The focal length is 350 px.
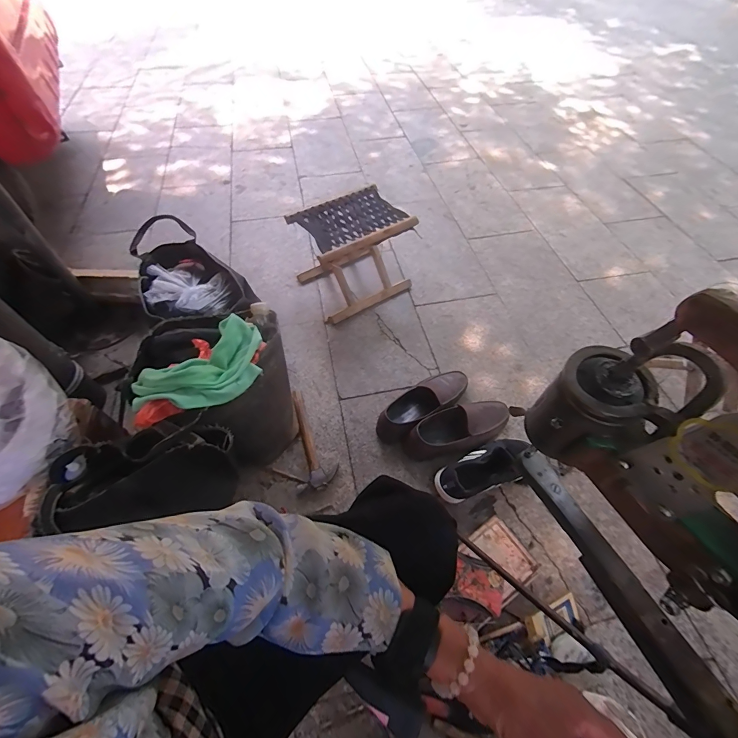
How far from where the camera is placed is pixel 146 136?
71.57 inches

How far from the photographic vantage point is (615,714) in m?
0.568

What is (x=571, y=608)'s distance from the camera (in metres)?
0.653

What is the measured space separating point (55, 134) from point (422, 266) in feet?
4.068

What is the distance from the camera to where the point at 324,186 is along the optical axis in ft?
4.920

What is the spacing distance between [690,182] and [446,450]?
171.7cm

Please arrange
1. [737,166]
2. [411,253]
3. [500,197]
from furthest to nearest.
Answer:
[737,166] → [500,197] → [411,253]

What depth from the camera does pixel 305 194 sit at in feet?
4.820

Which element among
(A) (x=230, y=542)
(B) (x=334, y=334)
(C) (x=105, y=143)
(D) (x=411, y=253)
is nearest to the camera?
(A) (x=230, y=542)

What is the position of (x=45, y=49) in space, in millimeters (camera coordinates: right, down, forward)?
(-1241, -1222, 1337)

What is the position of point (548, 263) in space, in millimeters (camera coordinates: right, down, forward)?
(632, -369, 1227)

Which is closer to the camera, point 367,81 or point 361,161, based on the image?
point 361,161

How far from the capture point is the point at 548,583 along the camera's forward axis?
2.289 feet

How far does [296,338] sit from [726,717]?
99.4 cm

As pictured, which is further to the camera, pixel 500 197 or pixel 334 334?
pixel 500 197

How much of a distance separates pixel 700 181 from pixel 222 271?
2.002m

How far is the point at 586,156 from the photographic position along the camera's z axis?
5.350ft

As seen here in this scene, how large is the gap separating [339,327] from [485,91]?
1.861 metres

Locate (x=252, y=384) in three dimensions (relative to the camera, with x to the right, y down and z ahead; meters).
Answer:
(-0.234, 0.032, 0.703)

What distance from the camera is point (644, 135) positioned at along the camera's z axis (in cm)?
174.2

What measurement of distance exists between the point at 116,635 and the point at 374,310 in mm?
998

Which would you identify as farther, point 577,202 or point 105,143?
point 105,143

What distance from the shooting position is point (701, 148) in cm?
167.9
